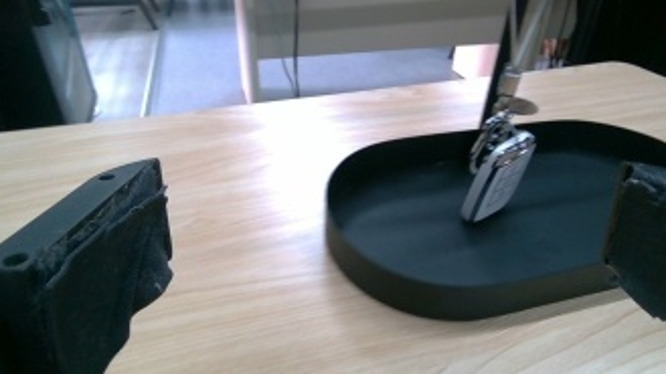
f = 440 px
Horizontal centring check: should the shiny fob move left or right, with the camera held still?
left
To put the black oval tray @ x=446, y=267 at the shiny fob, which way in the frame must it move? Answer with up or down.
up
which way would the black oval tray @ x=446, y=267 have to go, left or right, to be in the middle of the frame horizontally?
left
